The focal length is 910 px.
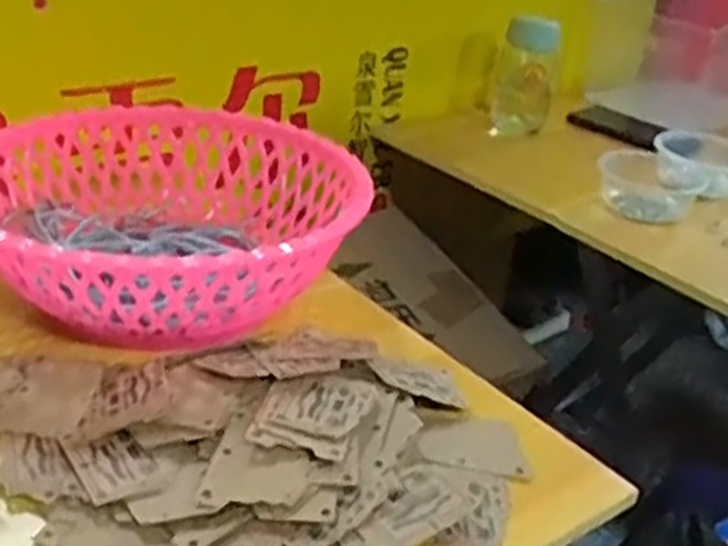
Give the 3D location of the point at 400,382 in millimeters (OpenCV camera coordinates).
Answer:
(25, 75, 623)

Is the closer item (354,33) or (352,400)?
(352,400)

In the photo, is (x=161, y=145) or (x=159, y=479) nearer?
(x=159, y=479)

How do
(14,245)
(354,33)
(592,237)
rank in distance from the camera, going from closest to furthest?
(14,245), (592,237), (354,33)

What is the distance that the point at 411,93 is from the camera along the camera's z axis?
1.20 m

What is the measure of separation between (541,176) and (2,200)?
2.498ft

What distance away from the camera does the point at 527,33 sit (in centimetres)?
121.2

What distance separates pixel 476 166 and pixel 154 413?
30.12 inches

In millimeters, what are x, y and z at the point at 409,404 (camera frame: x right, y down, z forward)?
(30, 87, 601)

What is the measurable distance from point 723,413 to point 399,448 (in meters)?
1.34

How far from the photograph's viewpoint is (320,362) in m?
0.60

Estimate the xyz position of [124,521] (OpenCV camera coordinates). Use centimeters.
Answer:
(-13.0, 13.5, 49.0)

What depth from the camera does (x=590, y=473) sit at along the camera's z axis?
0.59 meters

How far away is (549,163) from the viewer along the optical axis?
4.137 ft

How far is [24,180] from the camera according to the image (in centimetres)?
74.8

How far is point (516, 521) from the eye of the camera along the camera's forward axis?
0.54 metres

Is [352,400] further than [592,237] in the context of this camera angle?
No

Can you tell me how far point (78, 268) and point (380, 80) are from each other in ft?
2.23

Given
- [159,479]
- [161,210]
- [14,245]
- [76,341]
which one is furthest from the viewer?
[161,210]

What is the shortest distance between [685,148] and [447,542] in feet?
2.84

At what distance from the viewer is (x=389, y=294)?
1076mm

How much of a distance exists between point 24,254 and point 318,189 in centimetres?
28.1

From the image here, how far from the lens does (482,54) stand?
1249 mm
